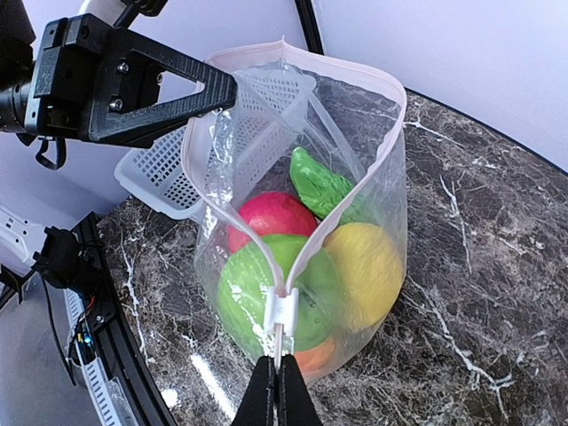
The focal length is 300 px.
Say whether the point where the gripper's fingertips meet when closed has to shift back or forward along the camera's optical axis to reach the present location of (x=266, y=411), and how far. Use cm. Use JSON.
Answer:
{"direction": "back", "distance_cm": 3.0}

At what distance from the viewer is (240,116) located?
0.166m

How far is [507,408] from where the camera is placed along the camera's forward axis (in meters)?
0.226

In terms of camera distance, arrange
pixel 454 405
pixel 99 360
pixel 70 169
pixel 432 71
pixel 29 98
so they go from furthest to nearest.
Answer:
pixel 70 169
pixel 432 71
pixel 99 360
pixel 454 405
pixel 29 98

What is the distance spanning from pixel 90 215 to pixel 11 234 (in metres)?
0.297

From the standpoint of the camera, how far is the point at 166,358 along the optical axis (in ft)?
1.259

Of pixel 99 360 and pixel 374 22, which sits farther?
pixel 374 22

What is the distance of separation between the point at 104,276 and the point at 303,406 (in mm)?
547

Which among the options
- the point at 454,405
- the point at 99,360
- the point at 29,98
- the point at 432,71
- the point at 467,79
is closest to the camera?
the point at 29,98

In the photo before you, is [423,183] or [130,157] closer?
[423,183]

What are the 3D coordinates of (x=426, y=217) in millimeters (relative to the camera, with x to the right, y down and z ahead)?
(217, 6, 402)

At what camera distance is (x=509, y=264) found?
32.1 centimetres

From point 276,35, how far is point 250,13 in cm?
9.7

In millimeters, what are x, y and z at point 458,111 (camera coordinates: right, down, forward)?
(372, -209, 519)

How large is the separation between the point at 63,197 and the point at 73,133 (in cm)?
57.0

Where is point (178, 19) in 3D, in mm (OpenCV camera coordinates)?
(-204, -409, 526)

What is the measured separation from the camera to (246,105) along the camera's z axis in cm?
17.0

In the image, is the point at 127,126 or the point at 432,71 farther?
the point at 432,71

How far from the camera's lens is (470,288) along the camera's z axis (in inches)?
12.78

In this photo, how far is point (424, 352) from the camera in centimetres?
30.2

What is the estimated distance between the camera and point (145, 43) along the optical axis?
136 mm

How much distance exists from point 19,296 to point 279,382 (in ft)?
2.632

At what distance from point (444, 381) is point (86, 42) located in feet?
1.419

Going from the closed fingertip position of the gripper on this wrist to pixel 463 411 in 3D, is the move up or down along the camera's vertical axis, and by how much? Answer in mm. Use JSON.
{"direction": "down", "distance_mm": 169}

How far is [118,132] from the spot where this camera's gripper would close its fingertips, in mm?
136

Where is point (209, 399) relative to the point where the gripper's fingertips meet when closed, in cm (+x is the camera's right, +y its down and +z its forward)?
(-8.7, 18.8, 24.2)

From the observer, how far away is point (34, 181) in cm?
51.5
